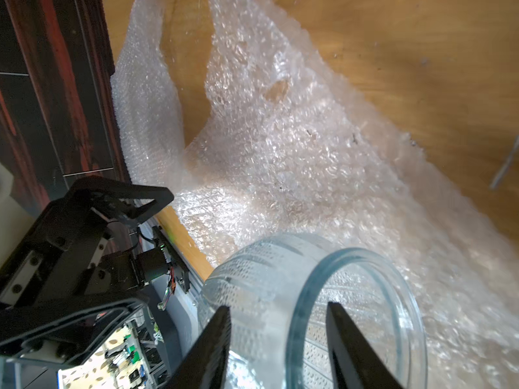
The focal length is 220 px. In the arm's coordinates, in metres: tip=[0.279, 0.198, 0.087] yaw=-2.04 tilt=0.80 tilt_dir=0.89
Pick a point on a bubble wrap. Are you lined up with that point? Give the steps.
Bubble wrap: at (297, 161)
Where the gripper would land if lowered straight down: (358, 246)
Offset right in the picture ≈ -0.055 m
Offset up in the picture ≈ 0.048 m
Picture right, in the arm's axes = (cos(yaw), sin(yaw)) = (cos(-2.04), sin(-2.04)) = (-0.452, -0.892)
Picture up, in the arm's axes = (-sin(yaw), cos(yaw)) = (0.892, -0.452)
Move = offset right × picture right + offset up × picture up = -0.055 × (-0.452, -0.892) + 0.048 × (0.892, -0.452) = (0.068, 0.027) m
New position = tip + move = (0.279, 0.198) + (0.068, 0.027) = (0.347, 0.225) m
Length of the move = √(0.068² + 0.027²) = 0.073 m
Lined up (within 0.02 m)? 0.073 ≥ 0.02, so no
